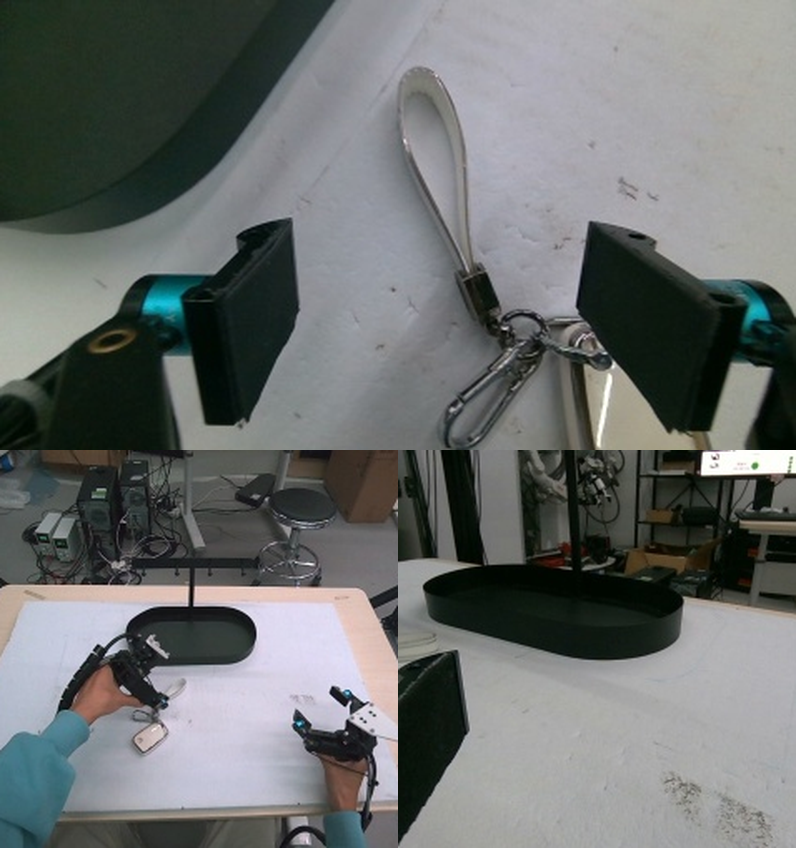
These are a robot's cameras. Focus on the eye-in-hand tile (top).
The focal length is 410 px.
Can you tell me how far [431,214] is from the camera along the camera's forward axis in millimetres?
153

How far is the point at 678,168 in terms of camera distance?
0.507 ft

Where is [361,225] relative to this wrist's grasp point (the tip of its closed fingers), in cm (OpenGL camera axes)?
(-2.3, 0.7, -3.9)

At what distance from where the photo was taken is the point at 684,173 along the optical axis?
154mm

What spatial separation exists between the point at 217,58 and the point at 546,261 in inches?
5.96

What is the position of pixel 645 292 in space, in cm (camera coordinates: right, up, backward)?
(4.8, -1.3, -7.9)

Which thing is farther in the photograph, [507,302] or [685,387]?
[507,302]

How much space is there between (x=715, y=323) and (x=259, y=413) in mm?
136

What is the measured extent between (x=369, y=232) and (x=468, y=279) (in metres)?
0.041

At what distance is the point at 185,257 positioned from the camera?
0.498 ft

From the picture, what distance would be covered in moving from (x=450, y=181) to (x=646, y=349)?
9.2 centimetres

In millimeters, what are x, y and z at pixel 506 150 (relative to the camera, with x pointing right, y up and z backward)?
(41, 29, -157)

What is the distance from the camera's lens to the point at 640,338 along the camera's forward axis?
0.080 meters

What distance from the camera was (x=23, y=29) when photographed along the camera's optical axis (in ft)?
0.546

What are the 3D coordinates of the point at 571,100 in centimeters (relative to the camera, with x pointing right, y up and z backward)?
(6.8, 4.9, -16.0)

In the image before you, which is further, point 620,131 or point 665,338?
point 620,131

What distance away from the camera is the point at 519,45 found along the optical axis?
0.537 ft

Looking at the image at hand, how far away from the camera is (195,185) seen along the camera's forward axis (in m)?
0.156

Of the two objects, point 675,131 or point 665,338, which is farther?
point 675,131

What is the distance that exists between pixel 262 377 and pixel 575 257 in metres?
0.117

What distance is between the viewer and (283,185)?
6.13 inches

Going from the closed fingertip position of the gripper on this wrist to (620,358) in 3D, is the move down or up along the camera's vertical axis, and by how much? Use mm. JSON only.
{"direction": "down", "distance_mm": 21}

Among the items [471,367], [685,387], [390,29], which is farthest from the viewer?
[390,29]

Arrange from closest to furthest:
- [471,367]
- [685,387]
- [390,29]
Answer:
[685,387], [471,367], [390,29]

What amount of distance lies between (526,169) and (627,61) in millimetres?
63

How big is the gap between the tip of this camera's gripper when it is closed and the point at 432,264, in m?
0.037

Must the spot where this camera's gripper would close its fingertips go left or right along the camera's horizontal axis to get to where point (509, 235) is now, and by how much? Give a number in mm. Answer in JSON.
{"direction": "right", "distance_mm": 32}
